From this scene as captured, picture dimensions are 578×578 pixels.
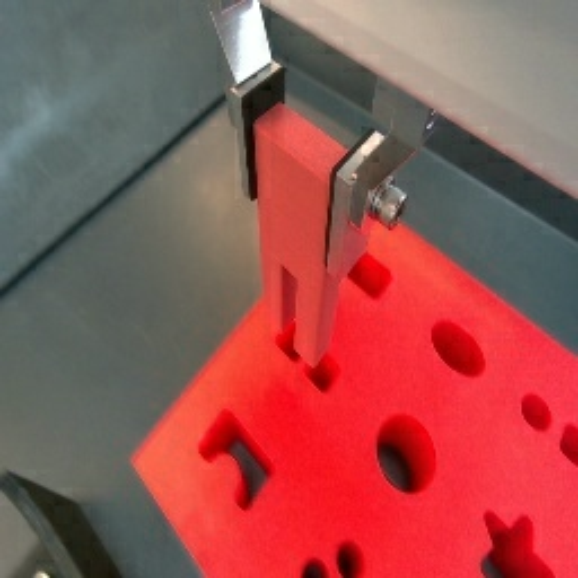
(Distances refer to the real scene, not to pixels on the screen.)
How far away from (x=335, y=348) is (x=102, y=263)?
230 millimetres

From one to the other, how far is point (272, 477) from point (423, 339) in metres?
0.121

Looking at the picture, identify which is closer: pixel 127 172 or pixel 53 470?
pixel 53 470

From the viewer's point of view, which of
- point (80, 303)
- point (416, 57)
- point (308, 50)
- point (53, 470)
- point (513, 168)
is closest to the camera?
point (416, 57)

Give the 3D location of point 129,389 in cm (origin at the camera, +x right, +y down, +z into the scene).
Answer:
(-12.1, 6.0, 27.9)

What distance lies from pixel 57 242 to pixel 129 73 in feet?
0.507

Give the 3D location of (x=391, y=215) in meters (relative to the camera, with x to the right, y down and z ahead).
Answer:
(0.032, -0.016, 0.102)

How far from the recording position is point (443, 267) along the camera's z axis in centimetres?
26.4

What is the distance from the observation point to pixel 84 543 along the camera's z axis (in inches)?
8.25

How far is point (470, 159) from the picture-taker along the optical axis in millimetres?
366

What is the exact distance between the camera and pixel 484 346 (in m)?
0.236

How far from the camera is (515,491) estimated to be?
19.9cm

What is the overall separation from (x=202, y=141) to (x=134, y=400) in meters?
0.230

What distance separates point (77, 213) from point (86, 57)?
0.121 meters

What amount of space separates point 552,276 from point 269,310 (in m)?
0.284

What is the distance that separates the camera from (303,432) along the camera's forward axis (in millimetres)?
214

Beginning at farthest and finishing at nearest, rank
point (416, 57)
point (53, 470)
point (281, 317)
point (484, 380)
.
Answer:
point (53, 470), point (484, 380), point (281, 317), point (416, 57)

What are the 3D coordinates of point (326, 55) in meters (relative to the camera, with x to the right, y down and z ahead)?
(0.054, -0.218, 0.435)

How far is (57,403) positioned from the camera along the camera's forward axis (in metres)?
0.274

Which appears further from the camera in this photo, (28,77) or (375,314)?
(28,77)

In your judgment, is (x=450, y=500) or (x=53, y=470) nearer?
(x=450, y=500)

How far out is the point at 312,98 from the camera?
17.15 inches

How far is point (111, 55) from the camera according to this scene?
36.7 centimetres
